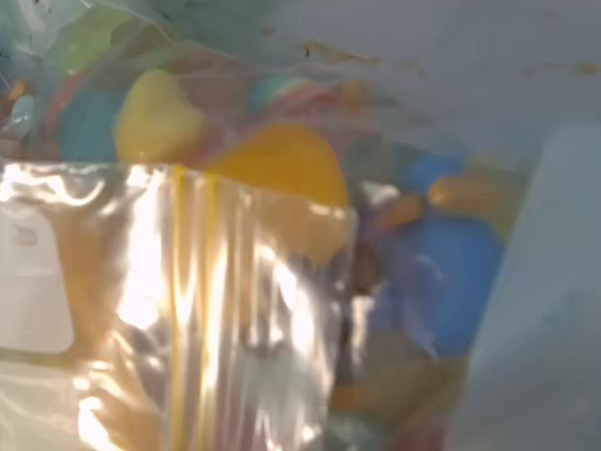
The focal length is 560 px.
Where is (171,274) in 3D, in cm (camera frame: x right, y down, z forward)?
(-2.0, 0.7, 8.4)

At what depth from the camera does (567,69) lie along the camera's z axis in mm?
97

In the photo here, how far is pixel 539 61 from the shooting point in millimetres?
99

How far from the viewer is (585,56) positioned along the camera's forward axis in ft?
0.31

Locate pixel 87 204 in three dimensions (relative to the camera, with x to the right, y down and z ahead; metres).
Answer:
(-0.037, -0.004, 0.091)

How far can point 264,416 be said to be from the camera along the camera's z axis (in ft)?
0.27

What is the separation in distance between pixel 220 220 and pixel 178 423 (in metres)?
0.03

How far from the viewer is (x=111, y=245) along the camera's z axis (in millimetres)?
90

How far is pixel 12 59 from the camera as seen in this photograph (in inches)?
6.94

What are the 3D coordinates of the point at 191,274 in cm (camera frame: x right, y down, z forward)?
(-1.7, 0.7, 8.3)

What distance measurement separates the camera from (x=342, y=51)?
4.53 inches

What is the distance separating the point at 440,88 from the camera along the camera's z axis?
10.7cm

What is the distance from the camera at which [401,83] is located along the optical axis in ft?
0.36
